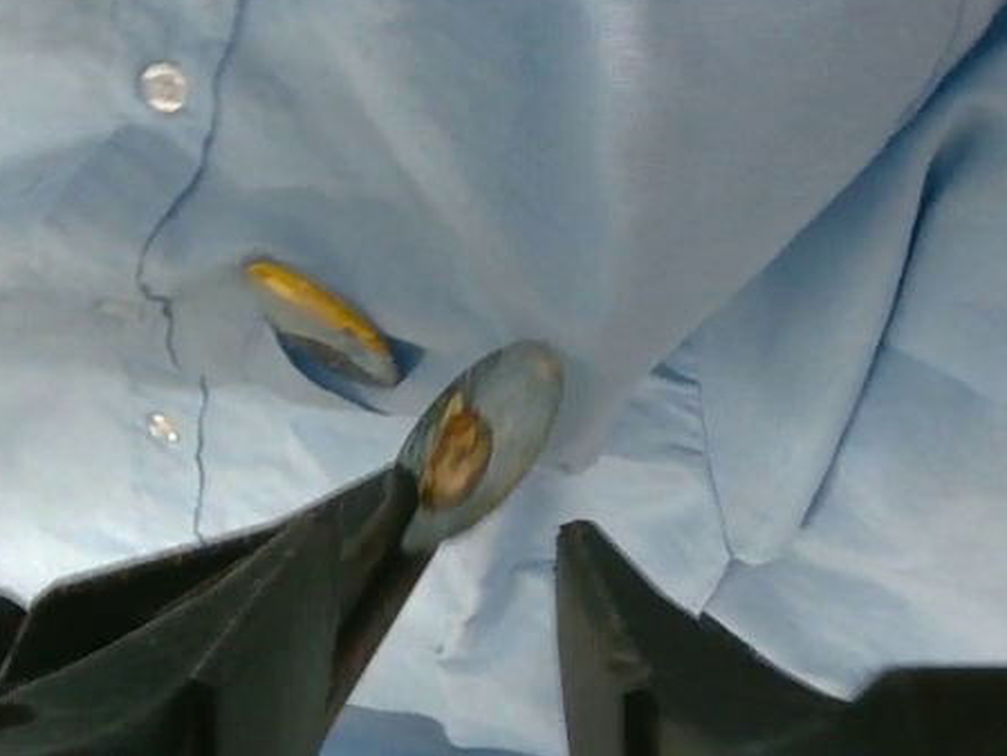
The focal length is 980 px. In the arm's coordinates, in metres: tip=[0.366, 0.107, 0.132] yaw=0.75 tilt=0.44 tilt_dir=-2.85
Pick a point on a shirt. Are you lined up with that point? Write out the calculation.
Shirt: pixel (875, 153)
Going straight down, the gripper lands at: (519, 423)
Error right in the image ≈ 0.047 m
Error up in the image ≈ 0.040 m
Image right, in the arm's axes = (cos(yaw), sin(yaw)) = (cos(0.75), sin(0.75)) = (0.732, 0.682)
Image up, in the arm's axes = (-sin(yaw), cos(yaw)) = (-0.682, 0.732)
Move = error right · image right + error up · image up = 0.047 · (0.732, 0.682) + 0.040 · (-0.682, 0.732) = (0.007, 0.061) m
New position = tip + move = (0.366, 0.107) + (0.007, 0.061) = (0.373, 0.168) m
Length of the move = √(0.007² + 0.061²) = 0.061 m
Lined up (within 0.02 m)? 0.061 ≥ 0.02, so no
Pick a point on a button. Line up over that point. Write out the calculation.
Button: pixel (162, 81)
Going straight down, the gripper lands at: (519, 423)
Error right in the image ≈ -0.122 m
Error up in the image ≈ 0.020 m
Image right, in the arm's axes = (cos(yaw), sin(yaw)) = (cos(0.75), sin(0.75)) = (0.732, 0.682)
Image up, in the arm's axes = (-sin(yaw), cos(yaw)) = (-0.682, 0.732)
Move = error right · image right + error up · image up = -0.122 · (0.732, 0.682) + 0.020 · (-0.682, 0.732) = (-0.103, -0.069) m
New position = tip + move = (0.366, 0.107) + (-0.103, -0.069) = (0.263, 0.038) m
Length of the move = √((-0.103)² + (-0.069)²) = 0.124 m
Lined up to begin with (within 0.02 m)? 0.124 ≥ 0.02, so no
